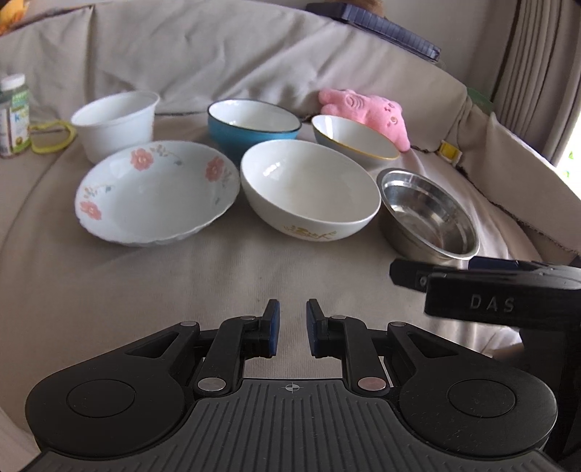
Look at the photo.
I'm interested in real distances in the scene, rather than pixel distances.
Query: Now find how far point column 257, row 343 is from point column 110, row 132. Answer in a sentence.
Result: Point column 110, row 132 and point column 257, row 343 are 34.4 cm apart.
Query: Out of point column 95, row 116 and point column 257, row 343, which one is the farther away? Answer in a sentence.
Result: Out of point column 95, row 116 and point column 257, row 343, the one further from the camera is point column 95, row 116.
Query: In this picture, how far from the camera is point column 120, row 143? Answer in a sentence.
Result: From where the picture was taken, point column 120, row 143 is about 30.4 cm away.
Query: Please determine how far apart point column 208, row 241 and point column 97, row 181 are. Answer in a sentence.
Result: The direct distance between point column 208, row 241 and point column 97, row 181 works out to 16.1 cm.
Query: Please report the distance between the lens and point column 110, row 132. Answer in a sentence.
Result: From where the picture was taken, point column 110, row 132 is about 28.1 cm away.
